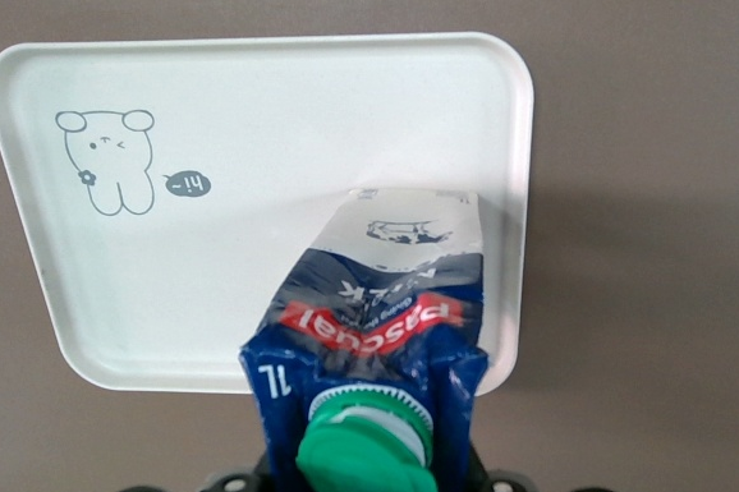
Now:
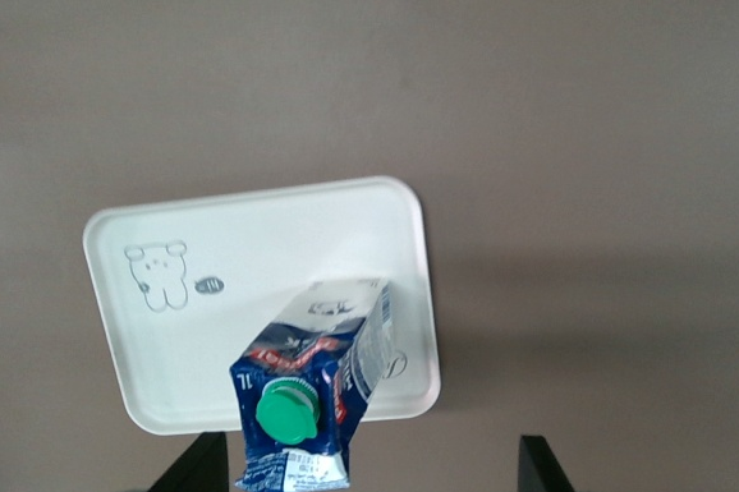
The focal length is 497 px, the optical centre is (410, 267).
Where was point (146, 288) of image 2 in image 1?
[90, 178]
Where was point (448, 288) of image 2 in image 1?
[548, 218]
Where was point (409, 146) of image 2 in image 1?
out of view
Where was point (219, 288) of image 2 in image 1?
[203, 188]
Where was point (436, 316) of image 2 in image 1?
[524, 257]
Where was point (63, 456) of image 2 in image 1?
out of view
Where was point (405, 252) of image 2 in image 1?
[495, 158]
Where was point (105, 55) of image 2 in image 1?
out of view
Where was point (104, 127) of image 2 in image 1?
out of view
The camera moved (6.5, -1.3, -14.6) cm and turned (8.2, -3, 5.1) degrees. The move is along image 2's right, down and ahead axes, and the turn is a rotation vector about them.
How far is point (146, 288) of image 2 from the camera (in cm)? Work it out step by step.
In image 1: (90, 178)
Lens distortion: small
Corrected for the turn = (90, 178) rotated by (-8.2, 3, -5.1) degrees = (126, 278)
Parallax in x = 126 - 146 = -20 px
Pixels from centre = 126 - 410 = -284 px
Depth = (focal length · move right - pixels from centre · move ahead) / parallax = (497 · 6.5 - (-284) · (-14.6)) / (-20) = (3230.5 - 4146.4) / (-20) = -915.9 / (-20) = 45.8 cm
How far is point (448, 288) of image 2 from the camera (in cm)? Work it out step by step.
In image 1: (548, 218)
Lens distortion: small
Corrected for the turn = (548, 218) rotated by (-8.2, 3, -5.1) degrees = (574, 276)
Parallax in x = 574 - 448 = 126 px
Pixels from centre = 574 - 410 = 164 px
Depth = (focal length · move right - pixels from centre · move ahead) / parallax = (497 · 6.5 - 164 · (-14.6)) / 126 = (3230.5 - (-2394.4)) / 126 = 5624.9 / 126 = 44.6 cm
